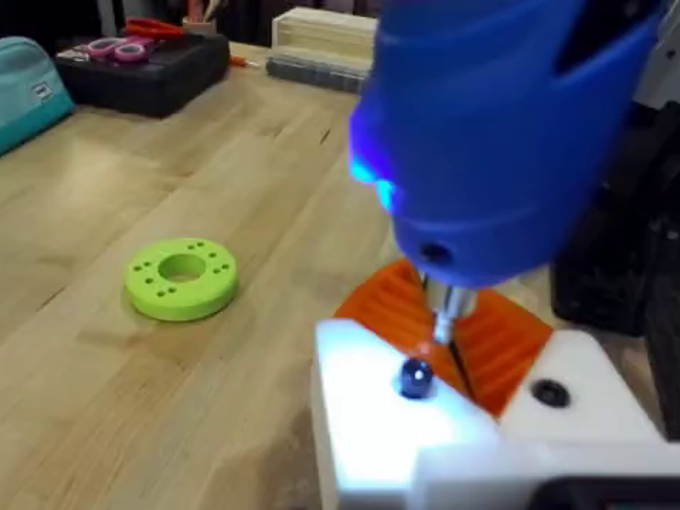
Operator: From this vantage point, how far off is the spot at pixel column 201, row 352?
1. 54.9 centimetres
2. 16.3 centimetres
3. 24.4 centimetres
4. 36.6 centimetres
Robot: 4.
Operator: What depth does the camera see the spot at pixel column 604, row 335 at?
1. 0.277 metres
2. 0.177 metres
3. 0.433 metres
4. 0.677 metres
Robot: 3.
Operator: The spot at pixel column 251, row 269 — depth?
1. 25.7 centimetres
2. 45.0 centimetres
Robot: 2.
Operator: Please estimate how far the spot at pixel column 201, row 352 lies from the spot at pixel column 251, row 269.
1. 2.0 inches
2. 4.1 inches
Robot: 2.
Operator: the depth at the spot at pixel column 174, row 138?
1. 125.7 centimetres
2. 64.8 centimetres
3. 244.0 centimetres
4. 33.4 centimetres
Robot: 2.
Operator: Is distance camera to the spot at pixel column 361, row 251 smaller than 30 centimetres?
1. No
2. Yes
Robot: 1.
